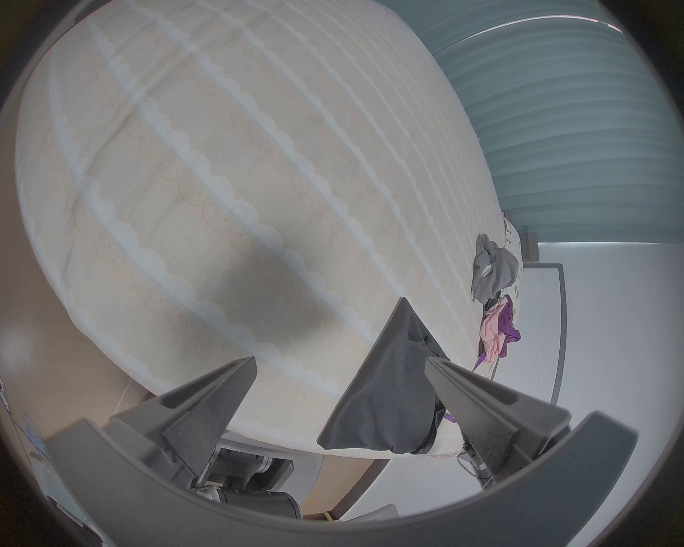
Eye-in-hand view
Roughly how far is the spot at pixel (x=338, y=427) from the spot at pixel (x=182, y=345) in the actual scene (mm)?
Answer: Estimated: 188 mm.
does the spot at pixel (x=336, y=108) sit further than 340 mm away from the lens
Answer: No.
If you measured straight from the spot at pixel (x=280, y=437) to the spot at pixel (x=448, y=195) with a ruler, what would you get (mm)?
Answer: About 510 mm, straight-line.
I want to know how far the spot at pixel (x=280, y=437) is from the camera. Measure in mm.
Answer: Around 150 mm.
Between the spot at pixel (x=202, y=196) and the spot at pixel (x=460, y=379), what's the distance (mm)?
Answer: About 193 mm, straight-line.
